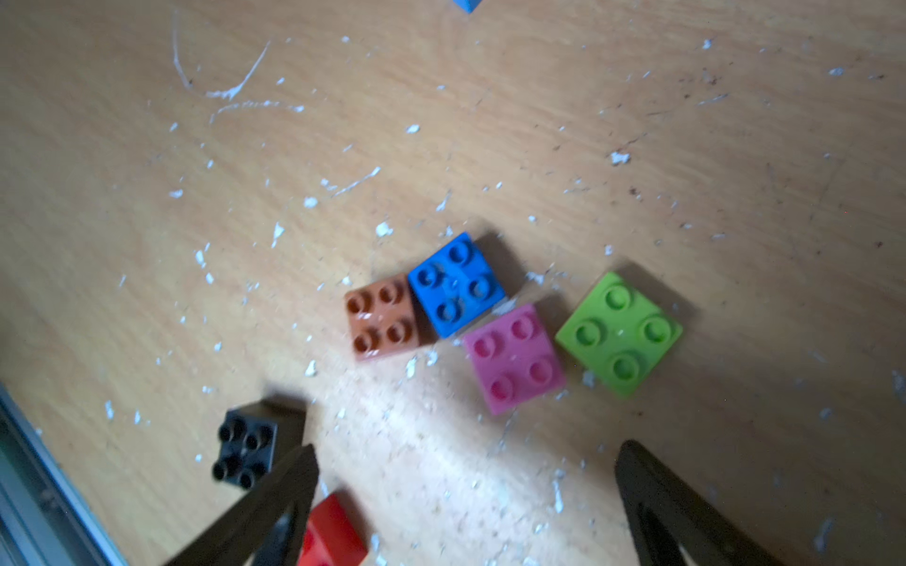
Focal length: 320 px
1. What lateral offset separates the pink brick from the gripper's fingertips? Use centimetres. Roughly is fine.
Right by 2 centimetres.
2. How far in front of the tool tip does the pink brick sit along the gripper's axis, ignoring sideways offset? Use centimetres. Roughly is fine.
4 centimetres.
